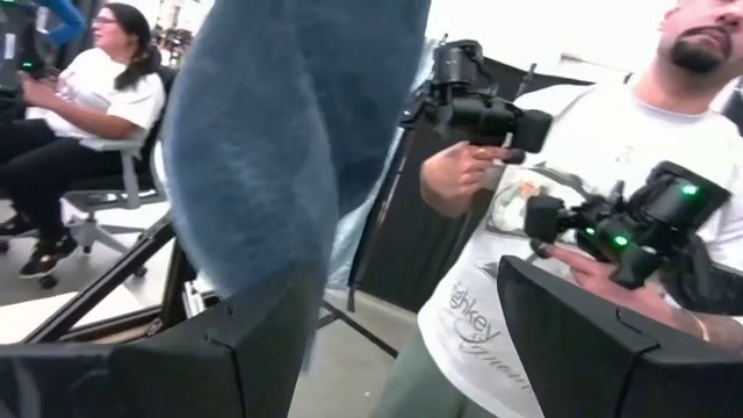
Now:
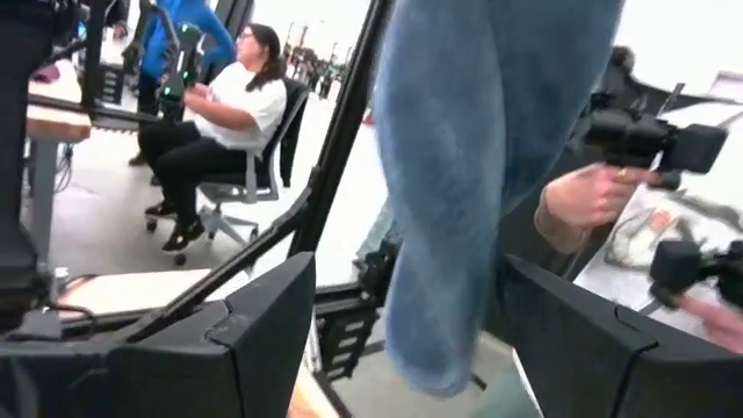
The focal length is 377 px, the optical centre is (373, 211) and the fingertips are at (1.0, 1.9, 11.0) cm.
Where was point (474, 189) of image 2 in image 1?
[279, 211]
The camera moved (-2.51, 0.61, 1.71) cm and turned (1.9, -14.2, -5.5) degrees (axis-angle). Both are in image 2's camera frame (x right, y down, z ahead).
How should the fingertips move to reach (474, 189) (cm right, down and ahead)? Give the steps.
Same point in image 1: (279, 211)
Lens distortion: small
Corrected for the turn = (279, 211) rotated by (-1.9, 14.2, 5.5) degrees = (374, 219)
Shift in x = 374 - 474 = -100 px
Pixels from centre = 374 - 373 = 1 px
Depth = (focal length * move right - pixels from centre * move ahead) / shift = (377 * (-2.51) - 1 * 1.71) / (-100) = (-946.27 - 1.71) / (-100) = -947.98 / (-100) = 9.5 cm
Right of the camera = (x - centre x) * depth / focal length = (474 - 373) * 9.5 / 377 = 2.5 cm
Down from the camera = (y - centre y) * depth / focal length = (189 - 211) * 9.5 / 377 = -0.6 cm
Offset = (right, down, depth) - fingertips = (2.5, -0.6, 9.5) - (1.0, 1.9, 11.0) = (1.5, -2.5, -1.5) cm
Would closing now pinch that exact spot? no
